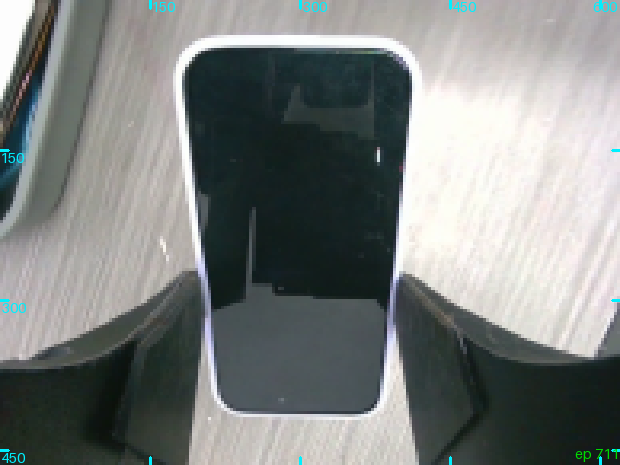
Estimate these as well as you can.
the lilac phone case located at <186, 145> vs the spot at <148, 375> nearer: The spot at <148, 375>
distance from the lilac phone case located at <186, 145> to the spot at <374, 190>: 6.2 centimetres
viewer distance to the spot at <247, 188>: 12.7 centimetres
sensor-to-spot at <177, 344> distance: 10.5 centimetres
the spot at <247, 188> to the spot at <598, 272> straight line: 31.5 centimetres
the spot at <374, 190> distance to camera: 12.5 centimetres
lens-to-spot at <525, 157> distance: 30.4 centimetres
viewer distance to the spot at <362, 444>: 33.1 centimetres
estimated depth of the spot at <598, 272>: 30.6 centimetres
